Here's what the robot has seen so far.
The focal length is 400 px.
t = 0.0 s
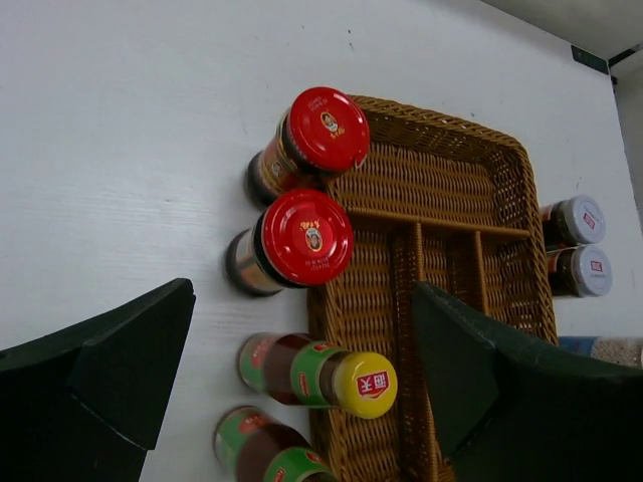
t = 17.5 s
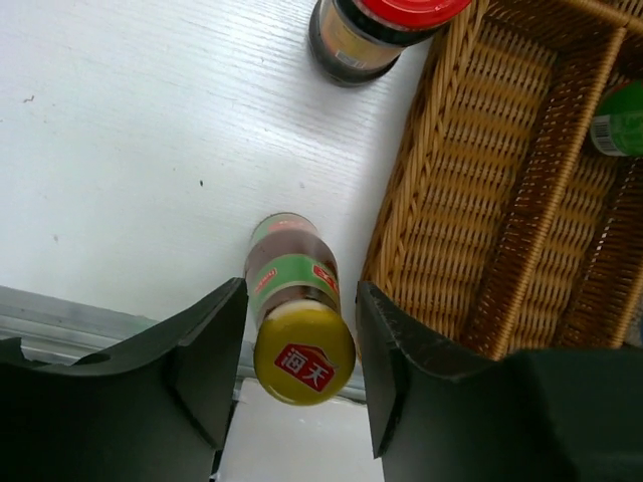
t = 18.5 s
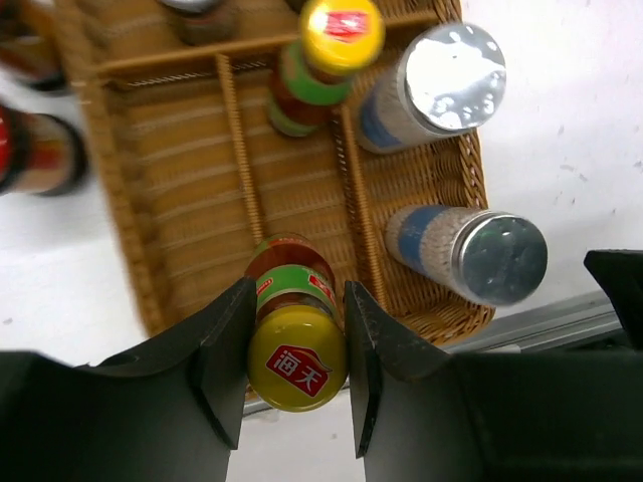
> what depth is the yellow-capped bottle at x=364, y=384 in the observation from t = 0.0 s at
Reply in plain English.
The camera is 198 millimeters from the yellow-capped bottle at x=364, y=384 in the observation from t = 0.0 s.
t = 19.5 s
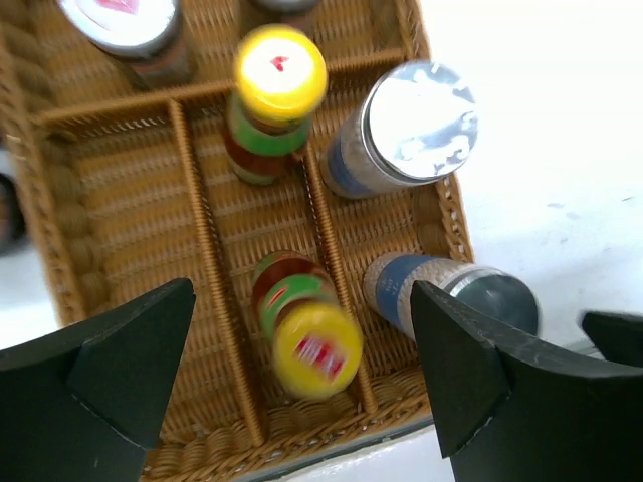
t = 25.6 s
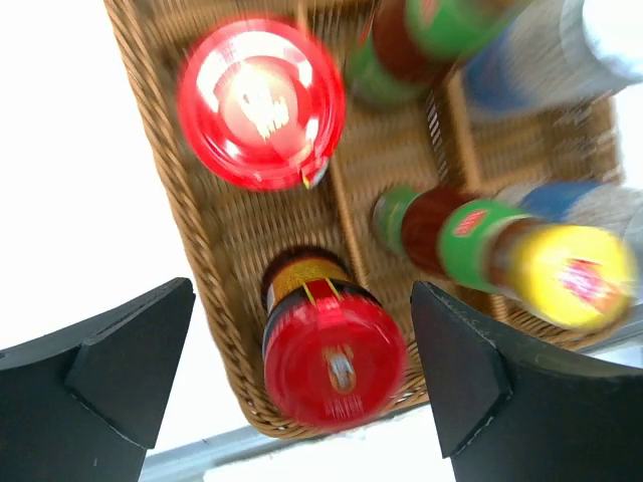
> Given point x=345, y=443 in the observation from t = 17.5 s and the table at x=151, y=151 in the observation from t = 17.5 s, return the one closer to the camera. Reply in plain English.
The table at x=151, y=151 in the observation from t = 17.5 s, it seems.
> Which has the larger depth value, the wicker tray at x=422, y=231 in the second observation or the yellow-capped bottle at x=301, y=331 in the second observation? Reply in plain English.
The wicker tray lies farther out.
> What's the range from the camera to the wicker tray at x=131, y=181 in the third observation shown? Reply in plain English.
309 millimeters from the camera.
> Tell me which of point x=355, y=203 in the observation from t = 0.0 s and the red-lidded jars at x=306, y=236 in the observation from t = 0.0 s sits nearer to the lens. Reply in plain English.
Closer: the red-lidded jars at x=306, y=236 in the observation from t = 0.0 s
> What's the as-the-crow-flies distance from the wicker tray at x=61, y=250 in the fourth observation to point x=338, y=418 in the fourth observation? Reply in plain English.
233 millimeters or so.
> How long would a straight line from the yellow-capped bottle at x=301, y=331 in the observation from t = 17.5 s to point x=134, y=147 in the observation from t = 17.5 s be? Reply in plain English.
They're about 227 millimeters apart.
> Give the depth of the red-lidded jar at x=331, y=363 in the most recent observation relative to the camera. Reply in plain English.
The red-lidded jar at x=331, y=363 in the most recent observation sits about 173 millimeters away.
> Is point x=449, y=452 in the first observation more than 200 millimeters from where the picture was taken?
No
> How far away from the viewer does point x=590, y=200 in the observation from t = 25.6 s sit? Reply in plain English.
Its depth is about 216 millimeters.
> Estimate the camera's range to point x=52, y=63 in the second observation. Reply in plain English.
The depth is 268 millimeters.
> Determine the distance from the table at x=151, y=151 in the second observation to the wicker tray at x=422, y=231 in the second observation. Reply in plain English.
213 millimeters or so.
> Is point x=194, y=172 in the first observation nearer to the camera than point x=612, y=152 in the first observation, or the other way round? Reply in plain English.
point x=194, y=172 in the first observation
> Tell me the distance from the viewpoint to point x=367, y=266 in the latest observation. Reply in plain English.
About 315 millimeters.
